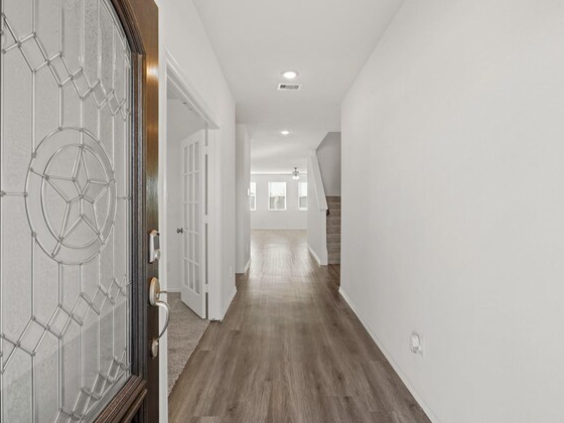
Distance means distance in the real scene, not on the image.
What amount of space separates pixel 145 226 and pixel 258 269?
213 inches

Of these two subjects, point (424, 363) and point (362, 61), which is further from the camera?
point (362, 61)

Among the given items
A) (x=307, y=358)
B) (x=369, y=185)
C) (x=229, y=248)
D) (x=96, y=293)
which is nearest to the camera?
(x=96, y=293)

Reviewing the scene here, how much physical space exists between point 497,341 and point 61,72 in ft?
5.40

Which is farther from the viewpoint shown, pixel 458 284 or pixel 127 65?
pixel 458 284

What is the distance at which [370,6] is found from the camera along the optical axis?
93.5 inches

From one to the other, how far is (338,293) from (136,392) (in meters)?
3.93

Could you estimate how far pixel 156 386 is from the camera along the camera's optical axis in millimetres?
1135

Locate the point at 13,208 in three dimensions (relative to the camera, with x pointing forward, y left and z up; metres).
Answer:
(0.62, 0.46, 0.00)

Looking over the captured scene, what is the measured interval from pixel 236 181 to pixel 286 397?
3956 mm

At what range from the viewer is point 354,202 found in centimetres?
390

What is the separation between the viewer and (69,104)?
79cm

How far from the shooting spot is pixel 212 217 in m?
3.56

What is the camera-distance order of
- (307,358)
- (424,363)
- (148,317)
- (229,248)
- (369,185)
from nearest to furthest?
1. (148,317)
2. (424,363)
3. (307,358)
4. (369,185)
5. (229,248)

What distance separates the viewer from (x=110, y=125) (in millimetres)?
952

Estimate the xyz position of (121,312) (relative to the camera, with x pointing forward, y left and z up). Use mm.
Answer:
(1001, 451, -285)

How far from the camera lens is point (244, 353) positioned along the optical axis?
9.29 ft

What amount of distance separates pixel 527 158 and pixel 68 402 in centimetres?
150

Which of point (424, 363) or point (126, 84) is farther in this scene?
point (424, 363)

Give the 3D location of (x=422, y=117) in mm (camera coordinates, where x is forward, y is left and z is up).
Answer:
(2049, -817, 547)

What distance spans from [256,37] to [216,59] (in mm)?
537

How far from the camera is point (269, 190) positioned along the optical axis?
15.1 m

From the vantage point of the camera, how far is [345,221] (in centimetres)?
439
